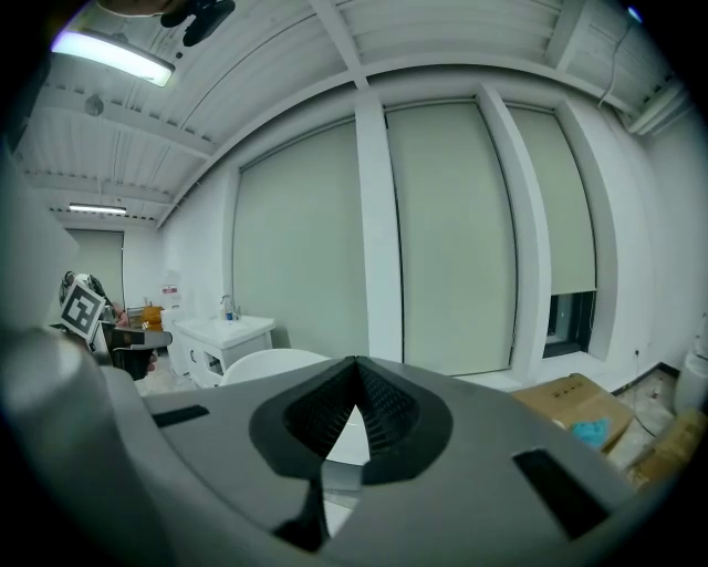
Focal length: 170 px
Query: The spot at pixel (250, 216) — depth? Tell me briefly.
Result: Roughly 65.8 inches from the viewpoint.
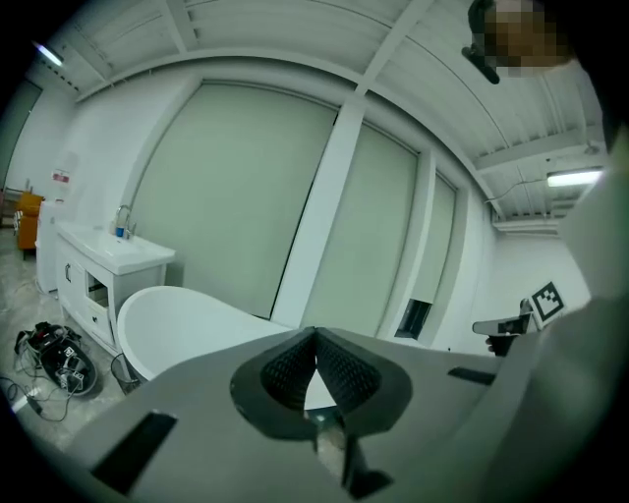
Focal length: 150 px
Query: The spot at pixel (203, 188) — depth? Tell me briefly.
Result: Roughly 40.6 inches from the viewpoint.
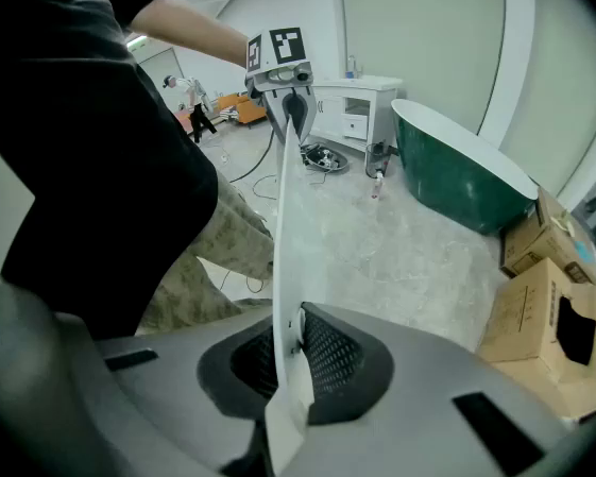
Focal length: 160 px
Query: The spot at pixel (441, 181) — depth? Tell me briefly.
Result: Roughly 35.9 inches from the viewpoint.
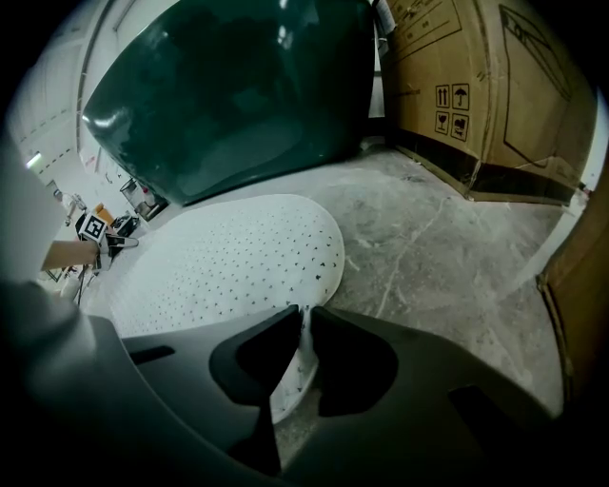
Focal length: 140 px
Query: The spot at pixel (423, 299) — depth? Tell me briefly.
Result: Roughly 4.4 inches from the viewpoint.
